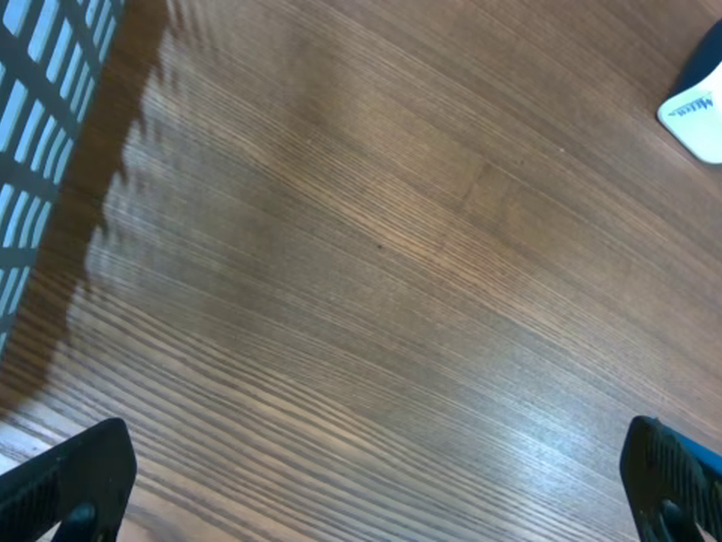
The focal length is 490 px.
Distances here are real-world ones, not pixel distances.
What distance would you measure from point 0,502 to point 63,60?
0.698 ft

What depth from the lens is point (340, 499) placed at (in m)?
0.360

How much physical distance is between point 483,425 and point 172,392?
9.33 inches

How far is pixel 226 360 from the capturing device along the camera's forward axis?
1.117 ft

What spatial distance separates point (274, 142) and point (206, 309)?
0.126 meters

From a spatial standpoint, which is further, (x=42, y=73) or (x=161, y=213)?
(x=161, y=213)

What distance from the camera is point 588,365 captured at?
1.364ft

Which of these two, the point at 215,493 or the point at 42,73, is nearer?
the point at 42,73

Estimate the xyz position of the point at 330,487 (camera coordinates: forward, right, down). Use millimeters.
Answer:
(358, -22, 159)

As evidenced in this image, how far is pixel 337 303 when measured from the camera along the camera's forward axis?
36.0cm

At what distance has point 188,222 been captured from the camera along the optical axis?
0.335 meters

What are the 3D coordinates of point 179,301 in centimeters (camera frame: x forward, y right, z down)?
(33.3, -12.2, 2.1)

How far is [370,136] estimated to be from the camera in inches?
14.45

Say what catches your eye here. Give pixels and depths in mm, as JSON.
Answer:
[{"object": "wooden table", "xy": [348, 258], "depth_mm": 362}]

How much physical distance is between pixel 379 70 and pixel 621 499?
42.2cm

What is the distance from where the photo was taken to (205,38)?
1.108 feet

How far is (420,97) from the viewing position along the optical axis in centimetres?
37.8

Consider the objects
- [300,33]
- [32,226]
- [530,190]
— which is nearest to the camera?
[32,226]
